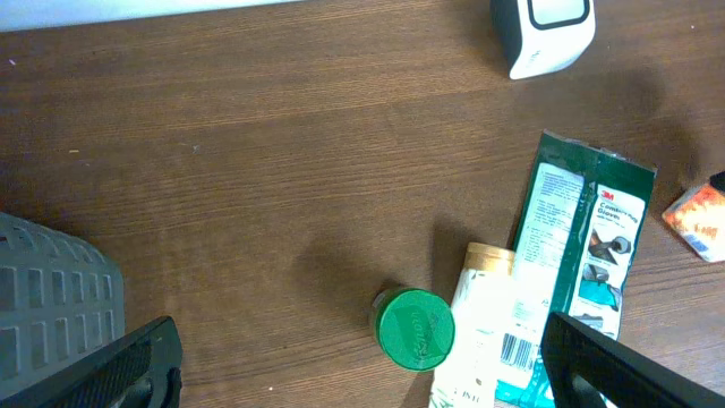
Are both of these false from the camera's view: 'the packet at 590,187 is left of the gripper' and 'the gripper is right of the packet at 590,187'? yes
If arms enter from the left and right edges of the photo and the nearer arm always does the grasp, should the left arm take the grey basket at 61,281? yes
